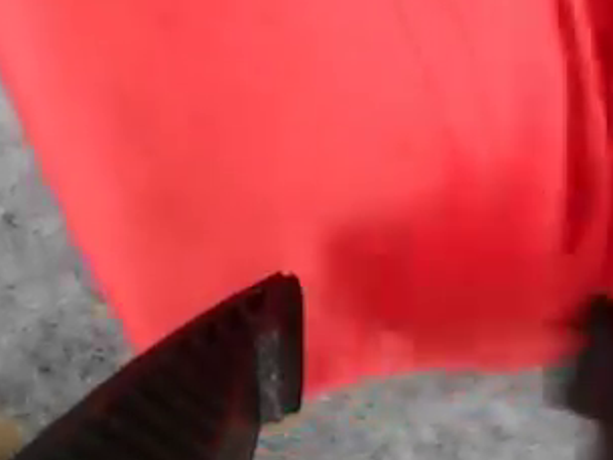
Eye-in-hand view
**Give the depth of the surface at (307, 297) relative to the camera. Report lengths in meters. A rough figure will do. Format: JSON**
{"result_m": 0.13}

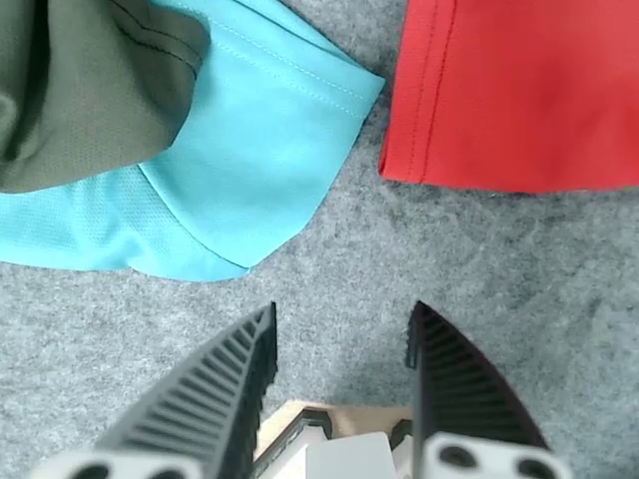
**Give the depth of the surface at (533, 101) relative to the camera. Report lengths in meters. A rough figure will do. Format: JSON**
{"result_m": 0.18}

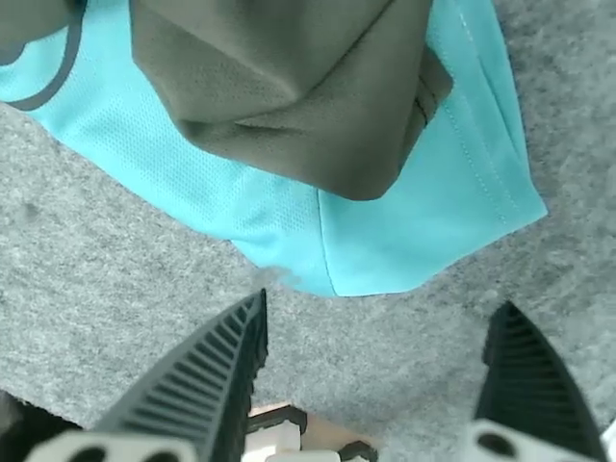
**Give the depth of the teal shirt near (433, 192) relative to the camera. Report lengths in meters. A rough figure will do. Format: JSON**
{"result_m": 0.18}

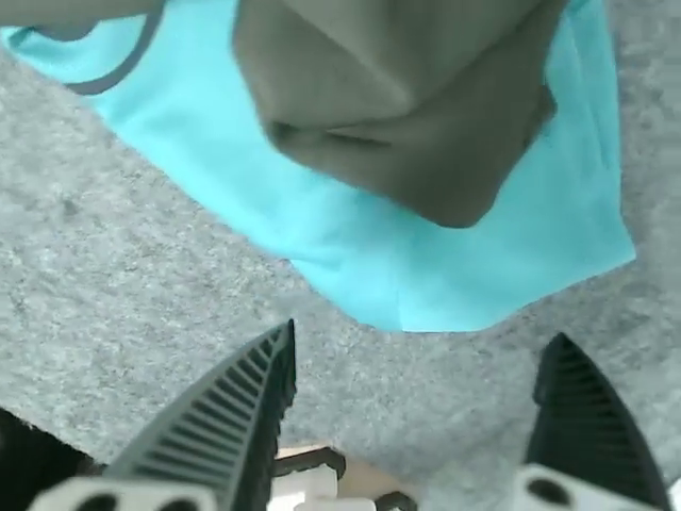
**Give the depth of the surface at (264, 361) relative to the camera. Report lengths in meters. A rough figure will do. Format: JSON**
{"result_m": 0.11}

